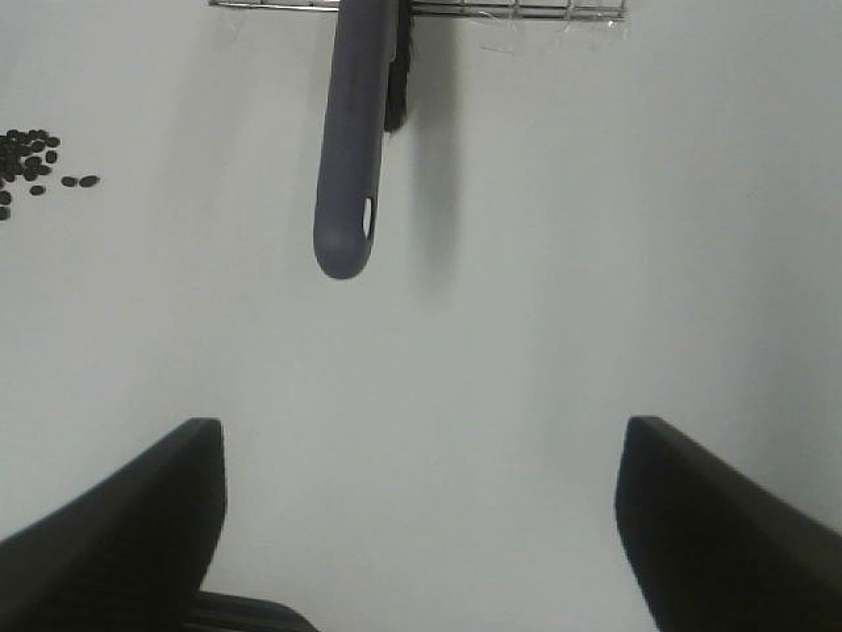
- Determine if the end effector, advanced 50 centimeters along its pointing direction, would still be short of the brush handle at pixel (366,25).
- no
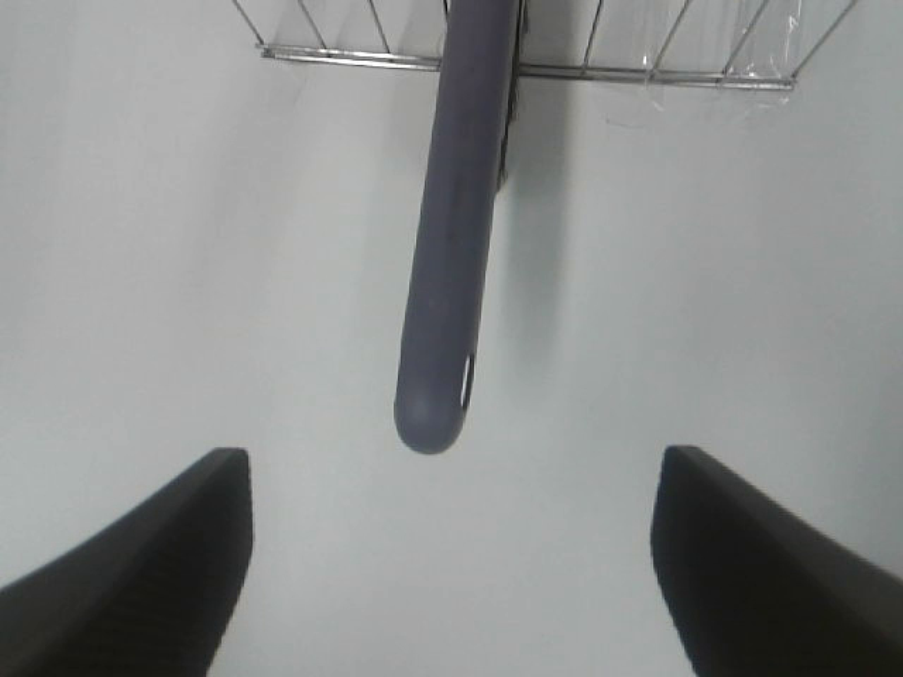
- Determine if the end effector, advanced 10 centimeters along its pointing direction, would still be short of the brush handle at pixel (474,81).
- yes
